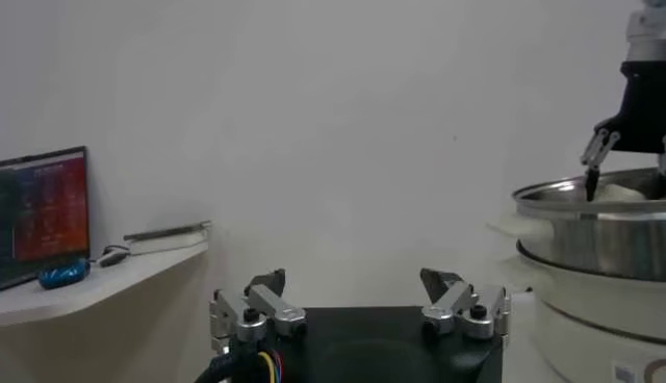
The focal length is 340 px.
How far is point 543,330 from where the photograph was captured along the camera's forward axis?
16.16 inches

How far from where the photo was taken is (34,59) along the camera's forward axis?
0.710 m

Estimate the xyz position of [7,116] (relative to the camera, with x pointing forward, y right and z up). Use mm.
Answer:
(721, -699, 167)

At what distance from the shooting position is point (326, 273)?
0.686 m

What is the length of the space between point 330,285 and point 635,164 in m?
0.618

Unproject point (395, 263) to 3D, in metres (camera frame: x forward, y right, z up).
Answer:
(0.674, 0.118, -0.136)

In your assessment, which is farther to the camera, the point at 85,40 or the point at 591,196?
the point at 85,40

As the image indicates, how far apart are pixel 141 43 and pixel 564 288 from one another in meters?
0.830

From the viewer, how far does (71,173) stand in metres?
0.698

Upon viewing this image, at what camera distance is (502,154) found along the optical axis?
25.44 inches

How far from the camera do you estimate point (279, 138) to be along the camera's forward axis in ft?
2.228

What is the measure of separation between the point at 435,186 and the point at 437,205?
0.120 ft

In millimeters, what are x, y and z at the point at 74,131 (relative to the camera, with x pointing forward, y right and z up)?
(712, -551, 133)

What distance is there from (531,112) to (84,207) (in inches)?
35.52

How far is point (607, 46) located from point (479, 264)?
0.464 meters

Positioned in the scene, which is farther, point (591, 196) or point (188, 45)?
point (188, 45)

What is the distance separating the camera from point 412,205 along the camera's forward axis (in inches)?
26.17

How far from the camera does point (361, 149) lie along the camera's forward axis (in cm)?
66.7

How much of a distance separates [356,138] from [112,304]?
620 millimetres

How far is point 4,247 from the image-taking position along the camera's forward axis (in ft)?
2.288
